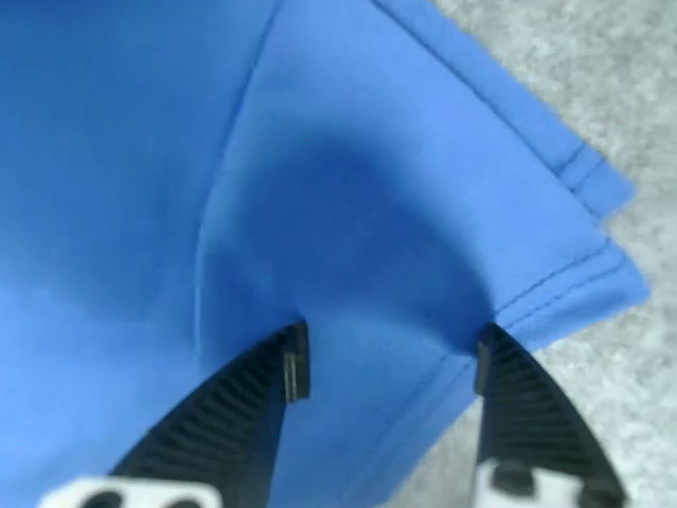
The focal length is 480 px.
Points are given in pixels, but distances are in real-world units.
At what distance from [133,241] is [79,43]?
43 mm

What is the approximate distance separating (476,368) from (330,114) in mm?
68

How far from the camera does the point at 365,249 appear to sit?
0.11 meters

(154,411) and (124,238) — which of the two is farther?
(154,411)

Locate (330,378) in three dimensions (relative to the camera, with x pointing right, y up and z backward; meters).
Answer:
(-0.002, -0.034, -0.130)

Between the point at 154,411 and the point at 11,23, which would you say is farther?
the point at 154,411

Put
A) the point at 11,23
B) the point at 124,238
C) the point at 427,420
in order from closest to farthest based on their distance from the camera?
the point at 11,23 → the point at 124,238 → the point at 427,420

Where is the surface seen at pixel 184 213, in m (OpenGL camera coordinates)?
(-0.035, 0.010, -0.110)

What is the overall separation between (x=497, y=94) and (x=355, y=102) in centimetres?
2.9

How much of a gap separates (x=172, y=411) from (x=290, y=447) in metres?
0.06

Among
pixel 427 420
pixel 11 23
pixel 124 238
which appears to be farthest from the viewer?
pixel 427 420

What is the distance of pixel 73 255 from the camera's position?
114 mm

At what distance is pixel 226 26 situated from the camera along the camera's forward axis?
92mm

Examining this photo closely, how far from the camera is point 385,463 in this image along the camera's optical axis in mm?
144

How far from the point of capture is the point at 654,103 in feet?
0.34

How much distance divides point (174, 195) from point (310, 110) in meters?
0.04

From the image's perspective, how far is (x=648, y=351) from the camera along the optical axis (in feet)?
0.43

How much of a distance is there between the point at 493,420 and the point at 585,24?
0.265 feet

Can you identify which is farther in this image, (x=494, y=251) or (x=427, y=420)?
(x=427, y=420)

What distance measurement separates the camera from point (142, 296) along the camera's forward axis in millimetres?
120

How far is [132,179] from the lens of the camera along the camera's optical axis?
106mm

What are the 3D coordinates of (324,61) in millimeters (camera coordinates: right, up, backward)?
(-3, 38, -94)

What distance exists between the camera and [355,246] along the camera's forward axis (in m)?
0.11
